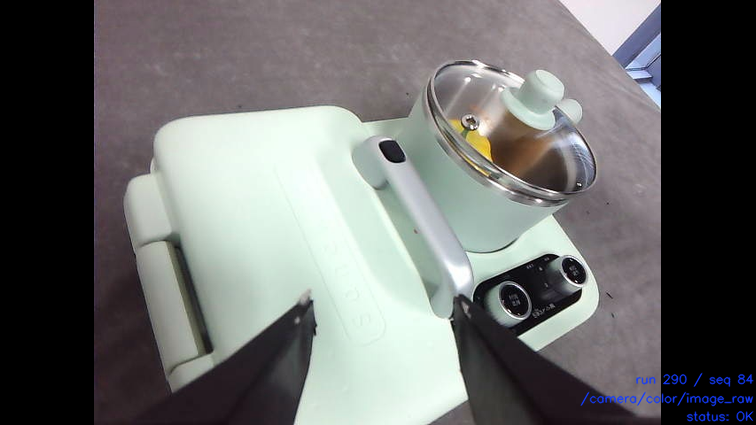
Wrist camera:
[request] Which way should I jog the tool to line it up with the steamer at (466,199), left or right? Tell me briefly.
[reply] Looks like right.
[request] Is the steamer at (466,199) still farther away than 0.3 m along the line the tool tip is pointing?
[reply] No.
